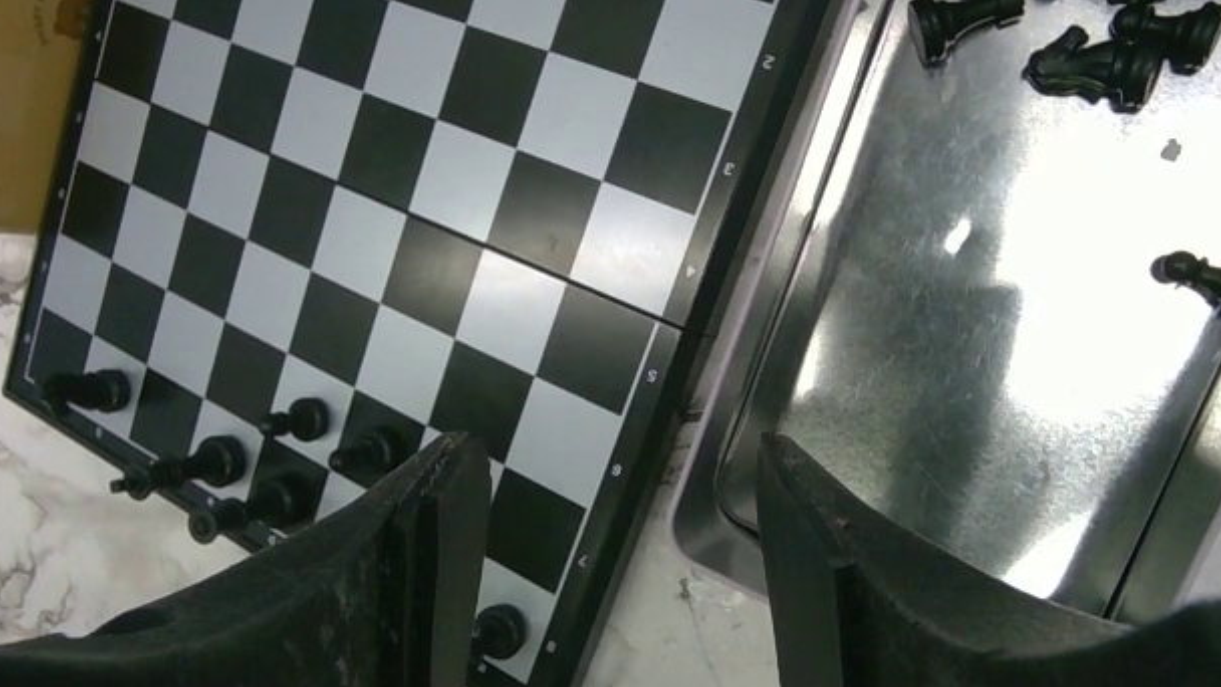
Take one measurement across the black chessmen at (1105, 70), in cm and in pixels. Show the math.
Actual span ≈ 3.0 cm
Opposite edges: (1035, 53), (1154, 83)
Apparent span = √((1154 - 1035)² + (83 - 53)²) = 123 px
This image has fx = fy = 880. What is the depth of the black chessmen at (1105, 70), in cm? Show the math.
Depth = focal length · actual span / apparent span = 880 · 3.0 / 123 = 21.5 cm
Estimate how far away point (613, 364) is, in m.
0.268
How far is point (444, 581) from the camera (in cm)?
11.5
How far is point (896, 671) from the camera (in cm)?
6.2
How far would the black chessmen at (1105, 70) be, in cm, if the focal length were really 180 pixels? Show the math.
Depth = focal length · actual span / apparent span = 180 · 3.0 / 123 = 4.4 cm
